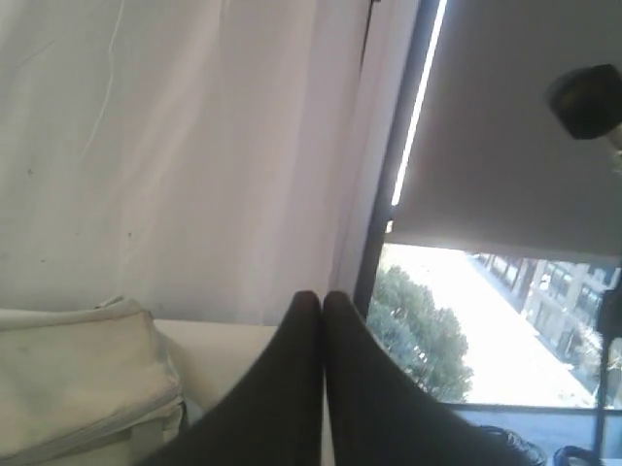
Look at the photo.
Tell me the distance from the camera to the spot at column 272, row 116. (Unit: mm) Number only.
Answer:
956
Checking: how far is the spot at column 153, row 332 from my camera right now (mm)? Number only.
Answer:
783
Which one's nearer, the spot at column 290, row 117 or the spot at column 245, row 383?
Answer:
spot at column 245, row 383
